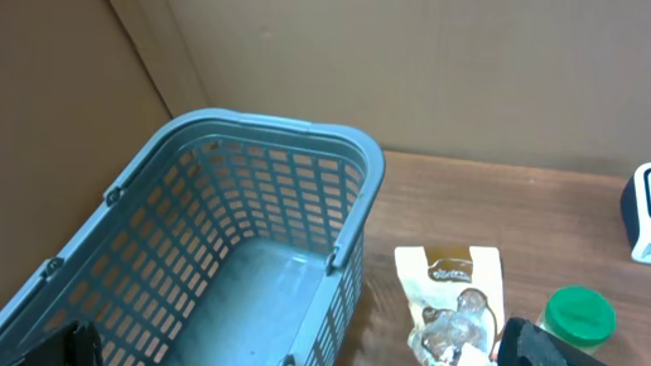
<question>Distance from camera to pixel (527, 179): does it exceed 100 centimeters? Yes or no?</question>
<answer>no</answer>
<question>Distance from camera to pixel (646, 120): does it exceed 30 centimeters? Yes or no?</question>
<answer>yes</answer>
<question>Distance from camera to pixel (361, 53): does it exceed 90 centimeters? Yes or no?</question>
<answer>no</answer>
<question>Distance from camera to pixel (232, 207): does it exceed 29 centimeters? Yes or no?</question>
<answer>yes</answer>
<question>Distance from camera to pixel (130, 226): does it exceed 100 centimeters? Yes or no?</question>
<answer>no</answer>
<question>Distance from camera to pixel (133, 198): does it exceed 70 centimeters? Yes or no?</question>
<answer>no</answer>
<question>Is pixel (228, 165) less than 90 centimeters from the camera? Yes or no?</question>
<answer>yes</answer>
<question>Straight-line distance, pixel (361, 53) to pixel (646, 120) in cm?</question>
<answer>43.8 centimeters</answer>
